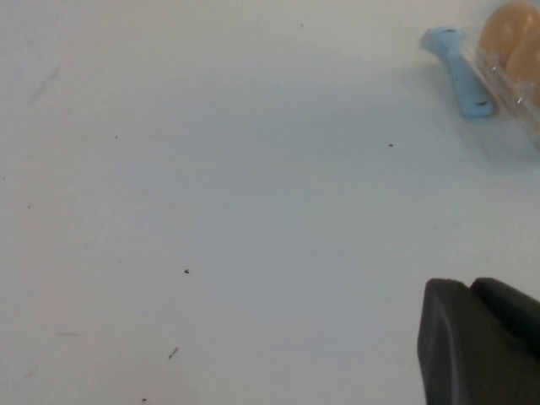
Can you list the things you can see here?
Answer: I can see a blue wrench-like object, some round orange-brown items beside a clear plastic edge, and dark gripper fingers over a pale, speckled surface.
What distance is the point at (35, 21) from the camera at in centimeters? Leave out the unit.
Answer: 49.6
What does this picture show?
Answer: It shows a mostly bare, pale surface with dark specks, a few objects at the top right corner, and part of a dark gripper at the bottom right.
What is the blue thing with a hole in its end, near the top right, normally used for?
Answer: Possibly turning nuts or bolts, if it's a wrench.
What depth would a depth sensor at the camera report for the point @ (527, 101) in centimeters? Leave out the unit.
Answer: 33.3
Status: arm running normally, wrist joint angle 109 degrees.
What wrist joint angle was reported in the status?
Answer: The reported wrist joint angle is 109 degrees.
